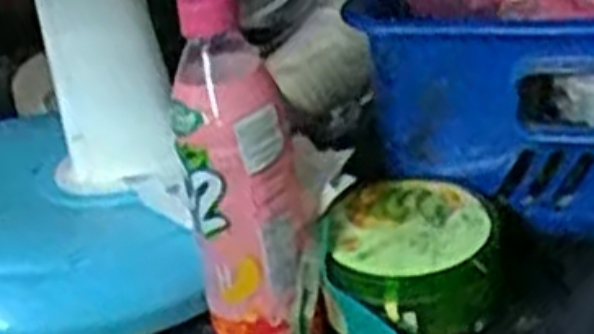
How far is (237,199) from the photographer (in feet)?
2.053

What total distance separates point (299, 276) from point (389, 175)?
0.311 feet

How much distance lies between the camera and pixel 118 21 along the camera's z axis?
767 mm

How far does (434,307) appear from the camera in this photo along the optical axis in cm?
64.6

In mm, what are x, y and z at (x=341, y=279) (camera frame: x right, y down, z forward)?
(24, 60, 646)

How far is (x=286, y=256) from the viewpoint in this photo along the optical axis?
0.648 m

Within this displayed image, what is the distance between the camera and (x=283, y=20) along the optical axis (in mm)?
848

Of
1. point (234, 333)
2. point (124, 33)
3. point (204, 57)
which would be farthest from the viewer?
point (124, 33)

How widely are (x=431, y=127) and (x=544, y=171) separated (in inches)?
2.65

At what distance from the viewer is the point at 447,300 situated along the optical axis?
0.647 meters

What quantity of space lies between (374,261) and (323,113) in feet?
0.629

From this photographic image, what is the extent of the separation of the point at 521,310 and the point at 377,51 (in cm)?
17.9

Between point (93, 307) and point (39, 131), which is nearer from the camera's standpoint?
point (93, 307)

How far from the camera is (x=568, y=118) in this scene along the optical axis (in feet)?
2.202

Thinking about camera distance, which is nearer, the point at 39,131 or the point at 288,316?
the point at 288,316

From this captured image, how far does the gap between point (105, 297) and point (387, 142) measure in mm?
188

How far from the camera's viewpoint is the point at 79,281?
27.40 inches

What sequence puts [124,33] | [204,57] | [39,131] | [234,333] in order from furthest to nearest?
[39,131] > [124,33] > [234,333] > [204,57]

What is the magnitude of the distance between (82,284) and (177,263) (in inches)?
2.33

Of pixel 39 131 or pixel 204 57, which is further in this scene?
pixel 39 131

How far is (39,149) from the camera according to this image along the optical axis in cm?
82.5

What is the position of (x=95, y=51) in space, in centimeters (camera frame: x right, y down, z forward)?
(-12.6, -7.3, 74.8)

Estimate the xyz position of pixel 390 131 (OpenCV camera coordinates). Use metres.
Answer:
(0.054, -0.021, 0.706)
